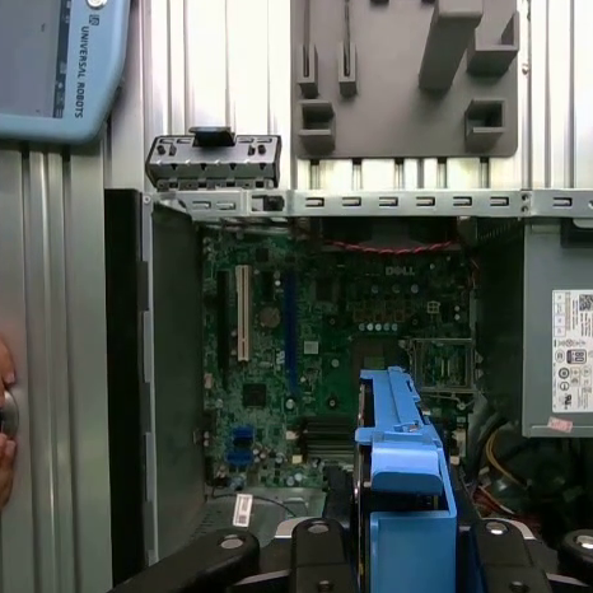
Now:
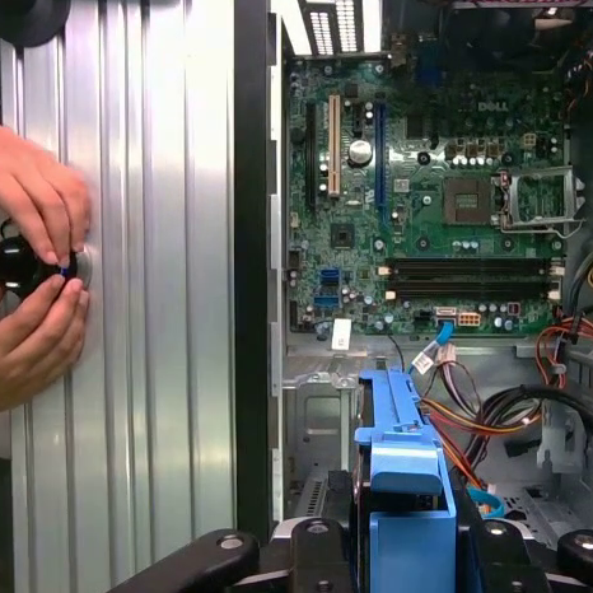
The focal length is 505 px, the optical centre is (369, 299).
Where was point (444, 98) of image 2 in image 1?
[352, 263]
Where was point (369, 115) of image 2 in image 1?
[277, 283]
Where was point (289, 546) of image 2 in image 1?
on the gripper
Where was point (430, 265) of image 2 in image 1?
[338, 425]
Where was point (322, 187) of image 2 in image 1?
[233, 349]
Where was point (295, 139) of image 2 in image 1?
[208, 301]
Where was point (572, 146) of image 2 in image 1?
[478, 308]
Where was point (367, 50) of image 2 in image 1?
[274, 221]
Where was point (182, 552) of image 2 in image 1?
on the gripper
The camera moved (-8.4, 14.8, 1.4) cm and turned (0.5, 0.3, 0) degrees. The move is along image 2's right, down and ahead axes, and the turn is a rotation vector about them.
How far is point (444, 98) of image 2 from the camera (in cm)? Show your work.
Match in image 1: (352, 263)
Lens distortion: small
Corrected for the turn = (352, 263) rotated by (-0.5, -0.3, 0) degrees = (349, 267)
Shift in y = 267 − 98 = 169 px
Pixels from centre = 267 − 299 = -32 px
Depth = (focal length × move down − pixels from centre × move ahead) / shift = (505 × 14.8 − (-32) × 1.4) / 169 = (7474 − (-44.8)) / 169 = 7518.8 / 169 = 44.5 cm
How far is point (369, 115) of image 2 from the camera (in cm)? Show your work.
Match in image 1: (277, 283)
Lens distortion: small
Corrected for the turn = (277, 283) rotated by (-0.5, -0.3, 0) degrees = (274, 287)
Shift in y = 287 − 115 = 172 px
Pixels from centre = 287 − 299 = -12 px
Depth = (focal length × move down − pixels from centre × move ahead) / shift = (505 × 14.8 − (-12) × 1.4) / 172 = (7474 − (-16.8)) / 172 = 7490.8 / 172 = 43.6 cm
